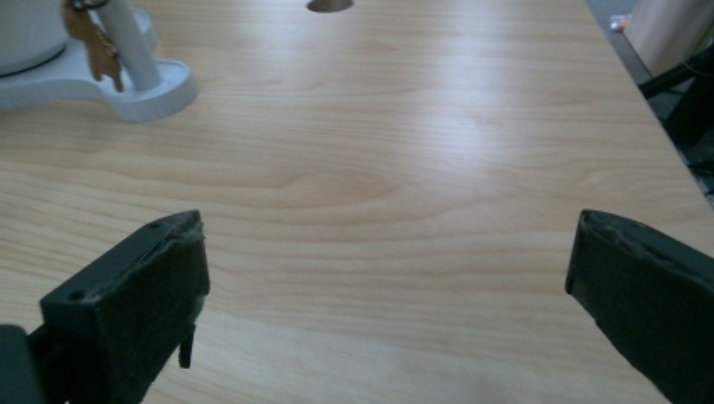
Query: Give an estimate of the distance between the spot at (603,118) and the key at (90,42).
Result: 0.31 m.
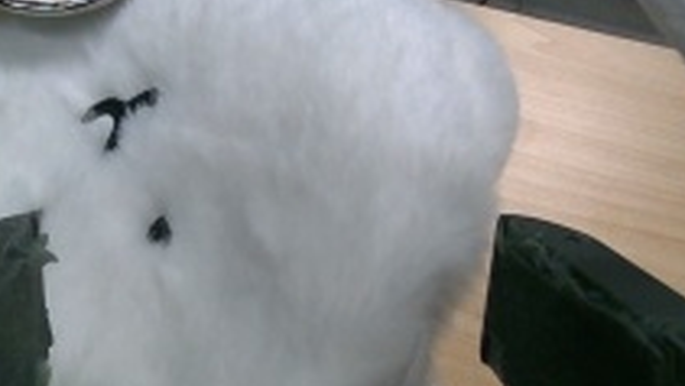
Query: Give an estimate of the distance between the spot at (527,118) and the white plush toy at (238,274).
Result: 0.24 m.
